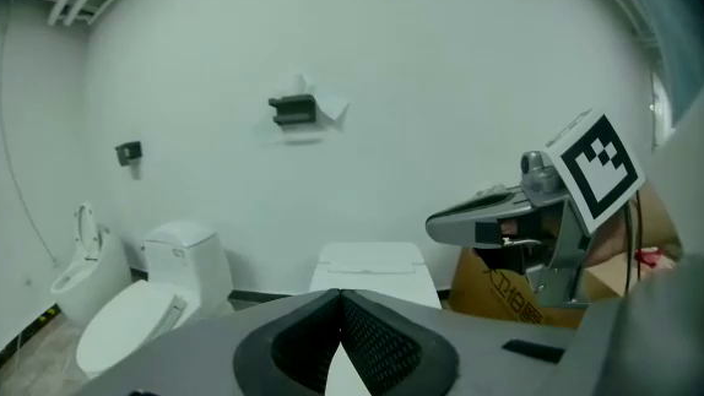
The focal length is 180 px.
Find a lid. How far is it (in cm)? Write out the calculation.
Pixel: (368, 264)
Edges: (319, 257), (421, 257)
Size in the image = 421 - 319 = 102 px
True size ~ 38.7 cm
Depth = focal length * true size / size in the image = 180 * 38.7 / 102 = 68.3 cm
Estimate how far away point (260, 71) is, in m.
0.662
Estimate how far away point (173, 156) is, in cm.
78.5
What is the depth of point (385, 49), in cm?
61.4
